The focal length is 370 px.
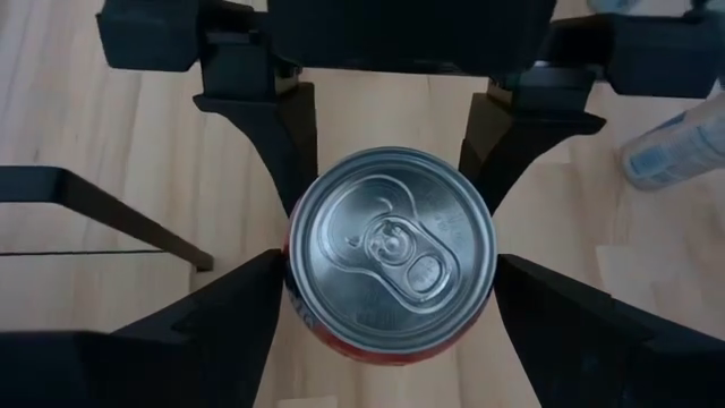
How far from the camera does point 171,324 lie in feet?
0.195

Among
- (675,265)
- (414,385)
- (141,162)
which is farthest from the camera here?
(675,265)

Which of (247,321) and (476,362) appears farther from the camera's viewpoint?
(476,362)

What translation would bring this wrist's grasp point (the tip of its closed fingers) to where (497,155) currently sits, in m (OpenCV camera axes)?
(0.036, -0.037, 0.017)

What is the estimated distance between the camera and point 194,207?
11.37 inches

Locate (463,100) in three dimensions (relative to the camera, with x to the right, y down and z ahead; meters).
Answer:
(0.095, -0.102, 0.350)

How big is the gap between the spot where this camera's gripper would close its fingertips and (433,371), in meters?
0.202

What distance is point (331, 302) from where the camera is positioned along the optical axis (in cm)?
9.4

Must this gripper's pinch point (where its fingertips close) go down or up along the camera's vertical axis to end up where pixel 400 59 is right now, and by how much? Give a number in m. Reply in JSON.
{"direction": "up", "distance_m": 0.046}

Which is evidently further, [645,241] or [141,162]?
[645,241]

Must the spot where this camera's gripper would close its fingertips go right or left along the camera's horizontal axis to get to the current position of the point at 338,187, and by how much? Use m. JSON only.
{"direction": "left", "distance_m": 0.018}

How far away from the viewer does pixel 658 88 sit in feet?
0.336

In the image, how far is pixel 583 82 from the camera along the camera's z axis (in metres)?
0.114

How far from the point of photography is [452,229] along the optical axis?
0.333 feet

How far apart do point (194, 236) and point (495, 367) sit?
255mm

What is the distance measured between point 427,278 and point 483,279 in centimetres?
1.5

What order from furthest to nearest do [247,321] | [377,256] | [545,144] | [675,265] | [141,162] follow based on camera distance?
[675,265] → [141,162] → [545,144] → [377,256] → [247,321]

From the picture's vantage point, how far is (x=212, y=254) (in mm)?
280

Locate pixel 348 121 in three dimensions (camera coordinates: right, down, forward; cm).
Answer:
(-1.5, -7.6, 32.8)

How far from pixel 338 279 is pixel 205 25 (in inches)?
3.28

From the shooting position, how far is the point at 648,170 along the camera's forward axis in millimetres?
327

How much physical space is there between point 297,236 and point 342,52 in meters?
0.052

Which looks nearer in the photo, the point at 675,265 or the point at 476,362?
the point at 476,362

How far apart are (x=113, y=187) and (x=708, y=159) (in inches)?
18.46

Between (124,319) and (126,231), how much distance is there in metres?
0.102

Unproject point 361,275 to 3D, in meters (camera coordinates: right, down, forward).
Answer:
(-0.001, 0.018, 0.097)

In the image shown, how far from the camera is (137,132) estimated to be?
301 millimetres
